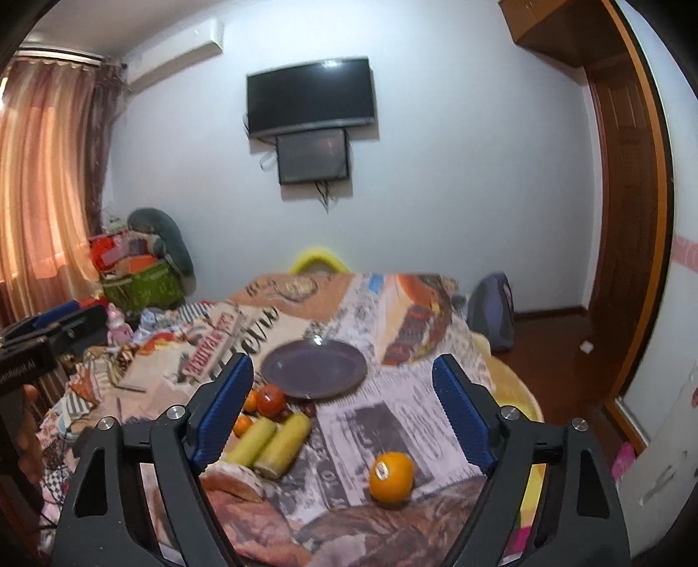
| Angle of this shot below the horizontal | 21° |
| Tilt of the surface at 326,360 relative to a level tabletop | 5° |
